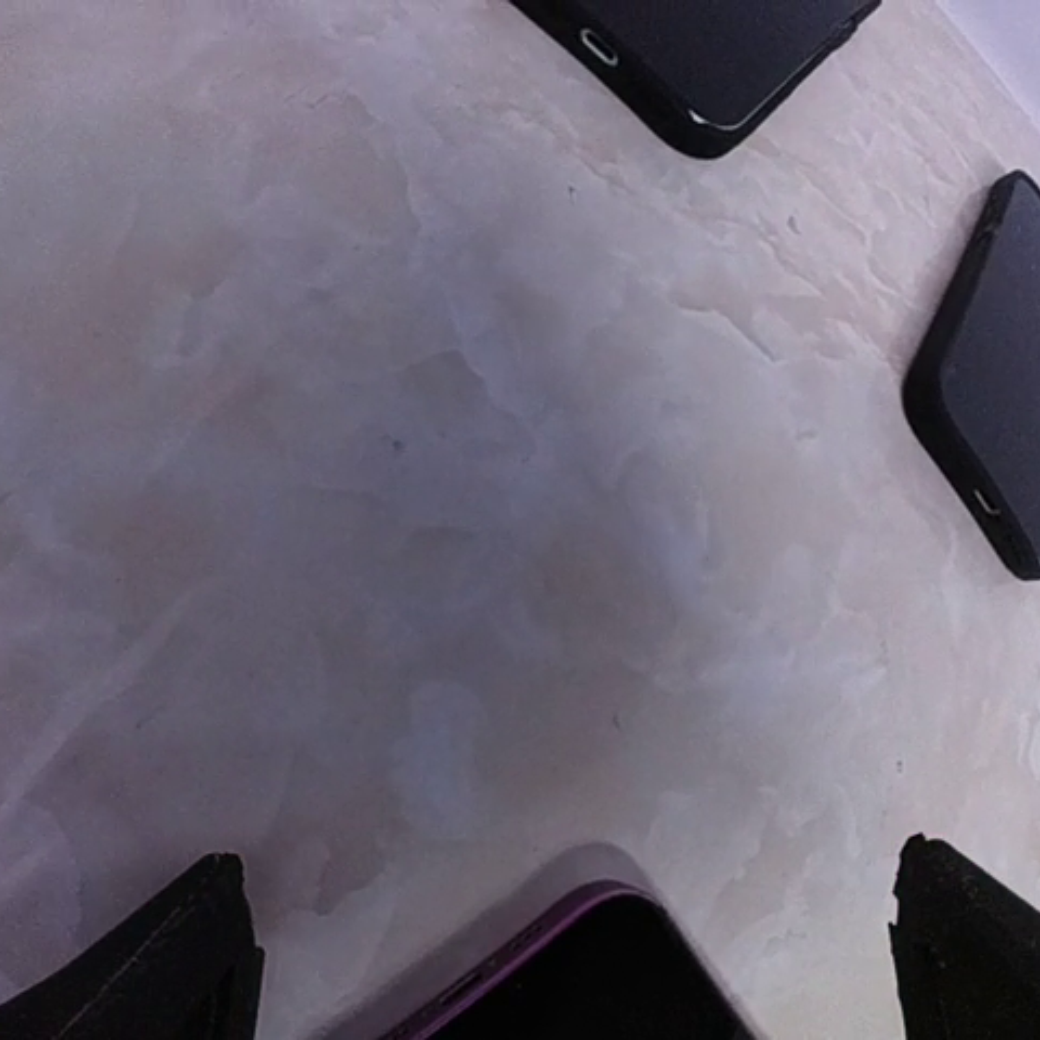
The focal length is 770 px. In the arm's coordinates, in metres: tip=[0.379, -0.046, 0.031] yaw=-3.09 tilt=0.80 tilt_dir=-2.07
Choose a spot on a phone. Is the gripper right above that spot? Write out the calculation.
Phone: pixel (703, 70)
Spot straight below the gripper: (500, 863)
Gap right in the picture: about 0.045 m
Gap up in the picture: about 0.164 m
Picture right, in the arm's axes = (cos(yaw), sin(yaw)) = (cos(-3.09), sin(-3.09)) = (-0.999, -0.052)
Picture up, in the arm's axes = (-sin(yaw), cos(yaw)) = (0.052, -0.999)
Move = gap right * picture right + gap up * picture up = 0.045 * (-0.999, -0.052) + 0.164 * (0.052, -0.999) = (-0.036, -0.166) m
New position = tip + move = (0.379, -0.046) + (-0.036, -0.166) = (0.343, -0.212) m
Distance to move = sqrt((-0.036)^2 + (-0.166)^2) = 0.170 m
Lined up (within 0.02 m)? 0.170 >= 0.02, so no
